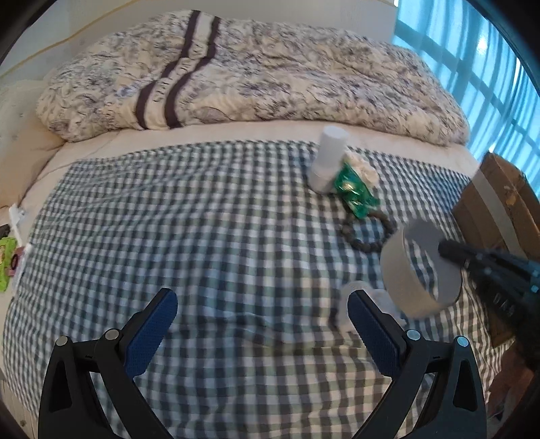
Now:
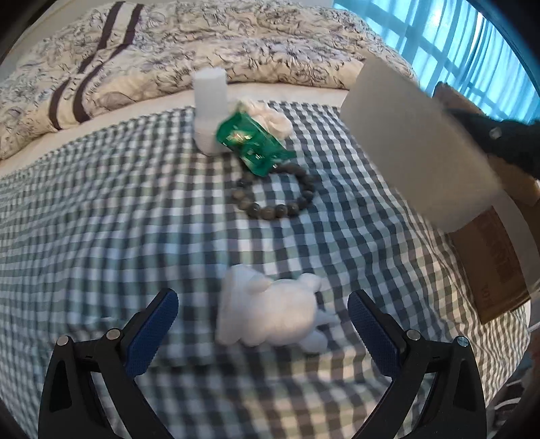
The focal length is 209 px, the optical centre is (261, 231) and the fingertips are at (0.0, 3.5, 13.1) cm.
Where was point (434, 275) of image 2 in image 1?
[463, 303]
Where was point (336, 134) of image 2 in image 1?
[407, 186]
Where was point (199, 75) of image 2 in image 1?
[329, 133]
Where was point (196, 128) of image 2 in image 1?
[315, 170]
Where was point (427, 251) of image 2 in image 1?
[460, 285]
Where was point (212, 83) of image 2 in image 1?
[336, 141]
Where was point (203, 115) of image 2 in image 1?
[322, 163]
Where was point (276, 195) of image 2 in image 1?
[369, 234]
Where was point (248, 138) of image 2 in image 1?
[354, 188]
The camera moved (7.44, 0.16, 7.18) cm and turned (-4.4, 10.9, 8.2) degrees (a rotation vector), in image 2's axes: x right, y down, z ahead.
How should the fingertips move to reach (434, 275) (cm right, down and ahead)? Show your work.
Same point in image 1: (463, 303)
Lens distortion: too large to triangulate
Depth ≈ 15.5 cm
Right of the camera ≈ 17.7 cm
Down from the camera ≈ 4.4 cm
From the fingertips = (right, down, depth) − fingertips = (17.7, 4.4, 15.5) − (0.0, 3.5, 13.1) = (17.7, 0.9, 2.4) cm
Between the fingers? no
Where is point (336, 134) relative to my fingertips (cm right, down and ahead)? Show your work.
Same point in image 1: (407, 186)
Lens distortion: too large to triangulate
Depth ≈ 25.4 cm
Right of the camera ≈ 10.5 cm
Down from the camera ≈ -13.5 cm
From the fingertips = (right, down, depth) − fingertips = (10.5, -13.5, 25.4) − (0.0, 3.5, 13.1) = (10.5, -17.0, 12.3) cm
Between the fingers? no
